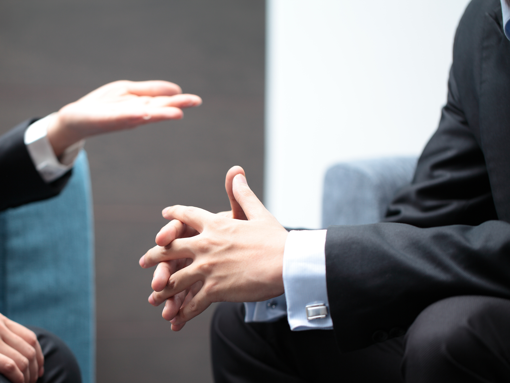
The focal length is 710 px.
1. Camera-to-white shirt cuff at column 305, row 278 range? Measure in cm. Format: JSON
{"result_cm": 68.7}
